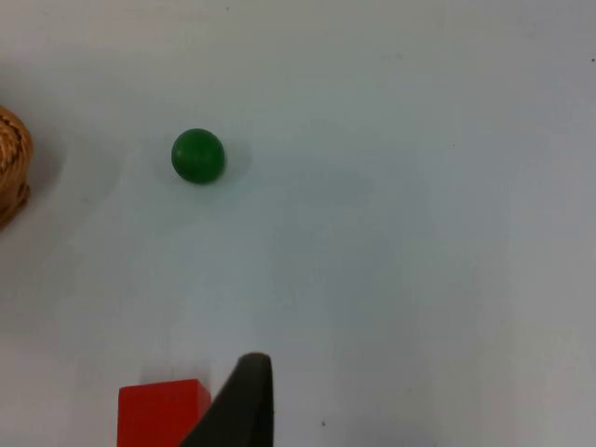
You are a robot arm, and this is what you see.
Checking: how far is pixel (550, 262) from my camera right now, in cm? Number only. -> 43.5
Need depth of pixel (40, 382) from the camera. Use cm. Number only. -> 40.9
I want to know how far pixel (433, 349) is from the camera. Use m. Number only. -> 0.408
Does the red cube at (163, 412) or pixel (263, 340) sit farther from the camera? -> pixel (263, 340)
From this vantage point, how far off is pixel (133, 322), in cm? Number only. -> 42.7
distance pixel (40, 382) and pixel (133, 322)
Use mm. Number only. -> 75
